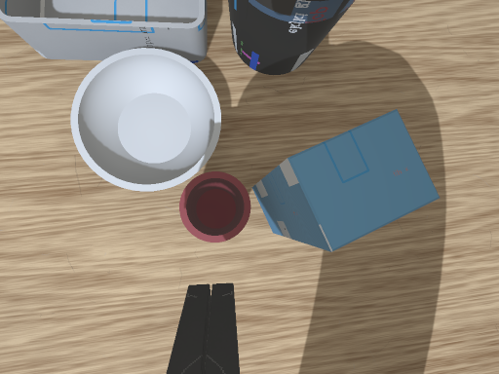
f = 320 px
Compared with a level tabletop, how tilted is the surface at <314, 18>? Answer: 85 deg
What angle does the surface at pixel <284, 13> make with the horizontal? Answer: 85 deg
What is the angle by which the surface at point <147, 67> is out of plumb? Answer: 35 deg
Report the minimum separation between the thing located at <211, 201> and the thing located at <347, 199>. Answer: 0.4 inches
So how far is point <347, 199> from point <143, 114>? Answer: 6.3 inches
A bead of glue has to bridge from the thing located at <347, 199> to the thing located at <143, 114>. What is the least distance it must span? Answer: 1.3 inches
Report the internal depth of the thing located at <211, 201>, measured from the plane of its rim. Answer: 2.1 inches
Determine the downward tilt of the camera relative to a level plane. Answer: 83 deg
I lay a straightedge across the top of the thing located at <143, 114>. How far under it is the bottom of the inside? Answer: 0.9 inches
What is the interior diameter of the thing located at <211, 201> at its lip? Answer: 1.2 inches
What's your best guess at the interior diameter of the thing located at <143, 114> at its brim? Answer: 3.2 inches
